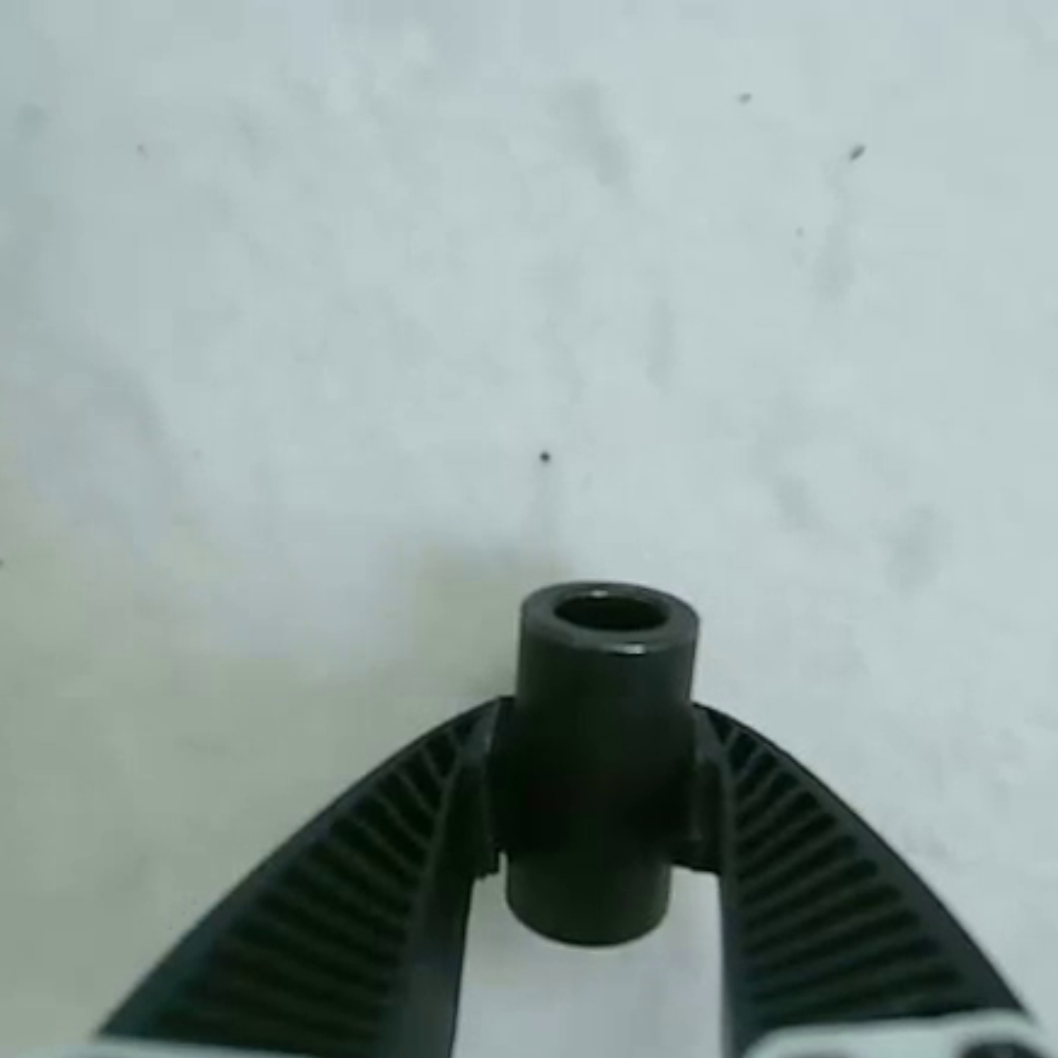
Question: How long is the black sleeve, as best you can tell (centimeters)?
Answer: About 4.0 cm.

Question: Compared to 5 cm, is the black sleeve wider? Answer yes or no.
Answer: No.

